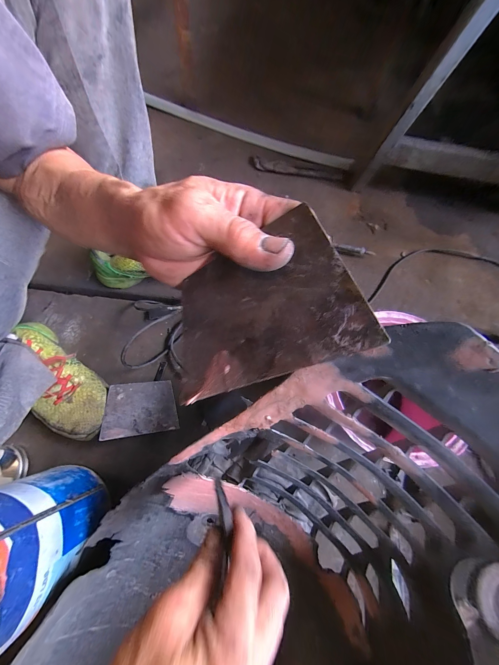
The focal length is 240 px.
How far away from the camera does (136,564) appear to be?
0.980 ft

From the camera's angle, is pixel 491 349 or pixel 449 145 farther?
pixel 449 145

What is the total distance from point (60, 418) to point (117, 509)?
0.22 metres

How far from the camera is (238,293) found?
14.4 centimetres

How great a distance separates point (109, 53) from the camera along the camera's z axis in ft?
0.81

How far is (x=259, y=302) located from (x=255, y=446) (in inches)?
8.37

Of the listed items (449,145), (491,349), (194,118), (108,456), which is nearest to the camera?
(491,349)

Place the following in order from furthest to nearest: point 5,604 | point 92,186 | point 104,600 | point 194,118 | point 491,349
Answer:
1. point 194,118
2. point 104,600
3. point 5,604
4. point 92,186
5. point 491,349

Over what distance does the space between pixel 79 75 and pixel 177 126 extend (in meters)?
0.60

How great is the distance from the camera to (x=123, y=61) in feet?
0.84

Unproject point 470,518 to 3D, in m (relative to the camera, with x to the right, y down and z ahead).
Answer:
(0.177, 0.149, 0.188)

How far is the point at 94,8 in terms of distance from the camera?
0.22 m

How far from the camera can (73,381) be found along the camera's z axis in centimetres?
38.7

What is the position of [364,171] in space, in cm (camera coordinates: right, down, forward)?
(27.9, -39.1, 56.9)

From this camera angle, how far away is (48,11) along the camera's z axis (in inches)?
8.14

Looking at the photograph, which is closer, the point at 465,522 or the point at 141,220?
the point at 141,220

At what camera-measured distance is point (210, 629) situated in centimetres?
12.8

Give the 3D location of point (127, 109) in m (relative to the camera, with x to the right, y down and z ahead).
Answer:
(-0.149, -0.272, 0.287)

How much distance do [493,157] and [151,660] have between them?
0.89 meters

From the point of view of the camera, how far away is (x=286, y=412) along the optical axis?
193mm

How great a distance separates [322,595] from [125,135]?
62.8 centimetres

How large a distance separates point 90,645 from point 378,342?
0.50m
